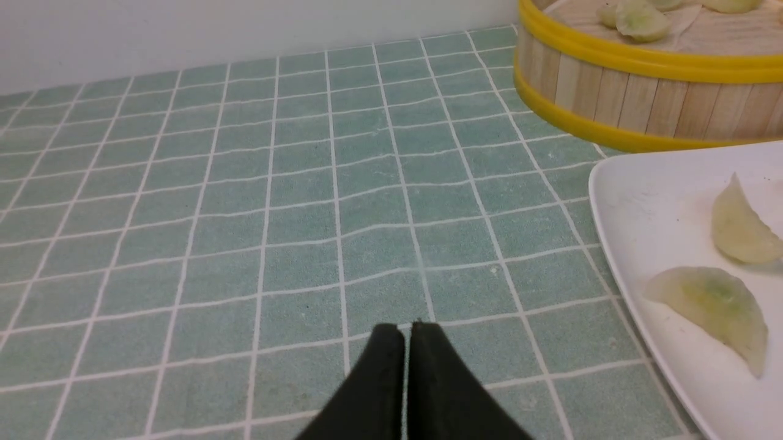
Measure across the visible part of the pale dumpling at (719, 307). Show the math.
Real size ≈ 2.9 cm
Opposite edges: (704, 329), (740, 280)
Size in the image = sqrt((740 - 704)^2 + (329 - 280)^2) = 61 px
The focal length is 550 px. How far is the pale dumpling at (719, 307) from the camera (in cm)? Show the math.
Distance = focal length * real size / size in the image = 550 * 2.9 / 61 = 26.1 cm
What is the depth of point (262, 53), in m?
0.56
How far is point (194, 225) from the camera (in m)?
0.37
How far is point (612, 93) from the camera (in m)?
0.37
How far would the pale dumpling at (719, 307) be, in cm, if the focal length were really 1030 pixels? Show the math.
Distance = focal length * real size / size in the image = 1030 * 2.9 / 61 = 49.0 cm
